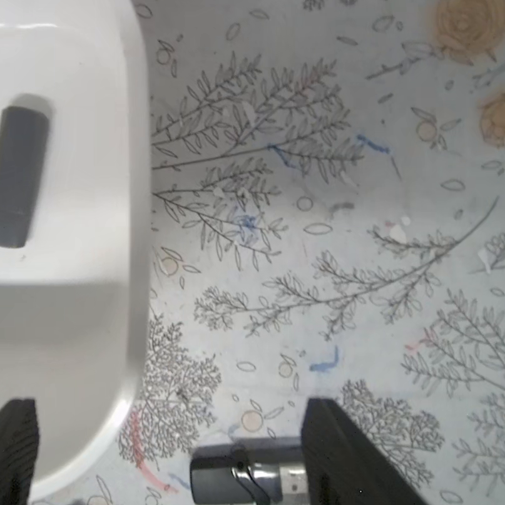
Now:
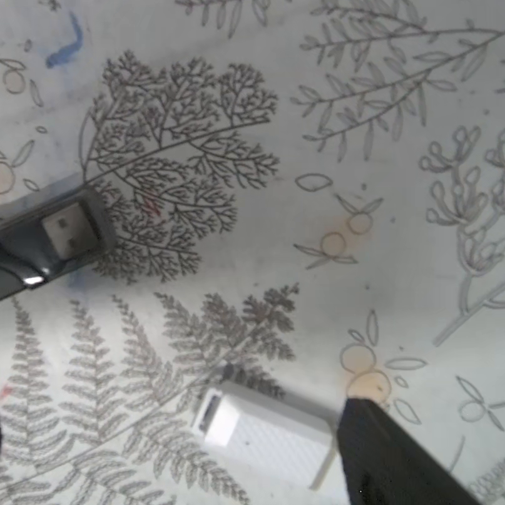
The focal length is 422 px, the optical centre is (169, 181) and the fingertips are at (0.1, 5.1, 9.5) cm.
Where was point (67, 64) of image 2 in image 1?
[322, 373]
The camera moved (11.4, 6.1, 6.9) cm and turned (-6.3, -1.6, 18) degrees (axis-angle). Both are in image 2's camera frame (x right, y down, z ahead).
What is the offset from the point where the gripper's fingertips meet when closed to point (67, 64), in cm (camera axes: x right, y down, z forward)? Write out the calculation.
Same point in image 1: (322, 373)
Lens distortion: small
Corrected for the turn = (322, 373) rotated by (6.3, 1.6, -18) degrees = (373, 266)
Disparity in x = 373 - 67 = 306 px
Pixels from centre = 373 - 169 = 204 px
Depth = (focal length * move right - pixels from centre * move ahead) / disparity = (422 * 11.4 - 204 * 6.9) / 306 = (4810.8 - 1407.6) / 306 = 3403.2 / 306 = 11.1 cm
Right of the camera: about -2.7 cm
Down from the camera: about -2.9 cm
Offset = (right, down, depth) - fingertips = (-2.7, -2.9, 11.1) - (0.1, 5.1, 9.5) = (-2.8, -8.0, 1.6) cm
Between the fingers? no
